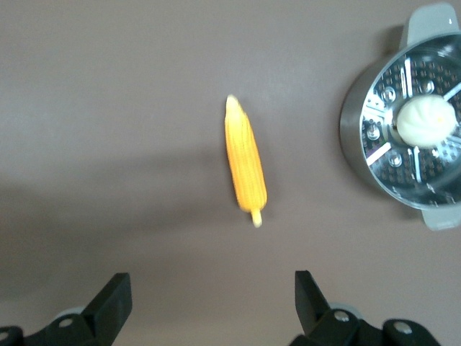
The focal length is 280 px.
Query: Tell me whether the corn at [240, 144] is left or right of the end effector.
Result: Right
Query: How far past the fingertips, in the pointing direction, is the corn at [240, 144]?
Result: Roughly 27.2 cm
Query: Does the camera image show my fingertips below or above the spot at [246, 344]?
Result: Above
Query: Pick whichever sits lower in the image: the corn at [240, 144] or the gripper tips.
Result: The gripper tips
